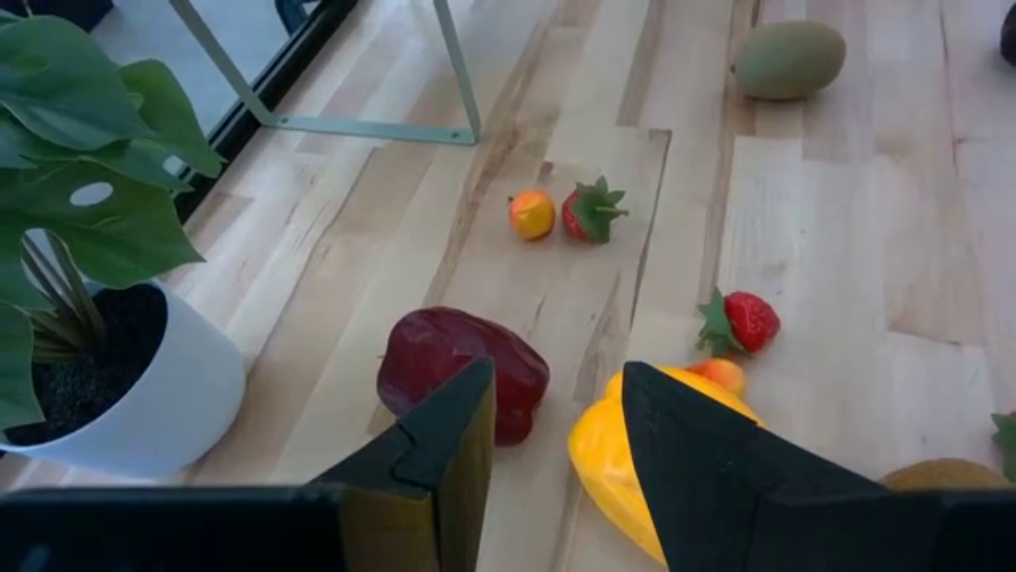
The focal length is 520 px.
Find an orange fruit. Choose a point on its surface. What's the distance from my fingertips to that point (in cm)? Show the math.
Where the fingertips would meet: at (560, 380), depth: about 11.0 cm
Orange fruit: at (531, 204), depth: about 32.6 cm
Ahead = object depth - fingertip depth = 32.6 - 11.0 = 21.6 cm
Right of the fingertips: about 0.2 cm
Down from the fingertips: about -7.4 cm
Distance = sqrt(ahead^2 + right^2 + down^2) = sqrt(21.6^2 + 0.2^2 + (-7.4)^2) = 22.8 cm
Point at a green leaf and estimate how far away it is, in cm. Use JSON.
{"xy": [65, 97], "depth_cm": 17.1}
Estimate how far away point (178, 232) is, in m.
0.193
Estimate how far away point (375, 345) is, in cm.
31.9
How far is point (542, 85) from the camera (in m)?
0.428
